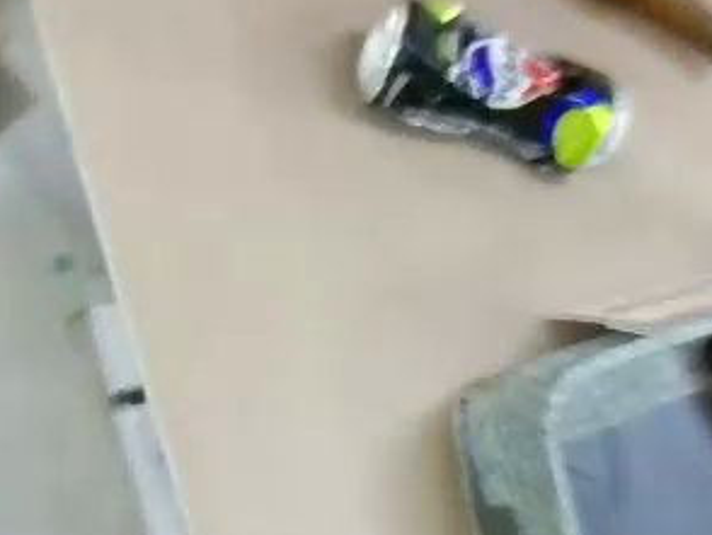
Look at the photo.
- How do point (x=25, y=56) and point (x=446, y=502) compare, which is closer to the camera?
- Comparing point (x=25, y=56) and point (x=446, y=502), the smaller distance from the camera belongs to point (x=446, y=502).
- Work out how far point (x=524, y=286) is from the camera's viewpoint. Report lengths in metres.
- Point (x=524, y=286) appears at a camera distance of 0.449 m.
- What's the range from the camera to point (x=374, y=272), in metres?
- In this image, the depth of point (x=374, y=272) is roughly 0.423 m.
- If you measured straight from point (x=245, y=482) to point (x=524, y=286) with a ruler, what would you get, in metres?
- Point (x=245, y=482) and point (x=524, y=286) are 0.176 m apart.
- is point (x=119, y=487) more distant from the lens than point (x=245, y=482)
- Yes.
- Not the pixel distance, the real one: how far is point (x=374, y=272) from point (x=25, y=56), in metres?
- Measured in 3D, the distance from point (x=374, y=272) to point (x=25, y=56) is 1.079 m.
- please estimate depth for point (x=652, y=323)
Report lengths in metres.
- The photo places point (x=652, y=323) at a depth of 0.377 m.
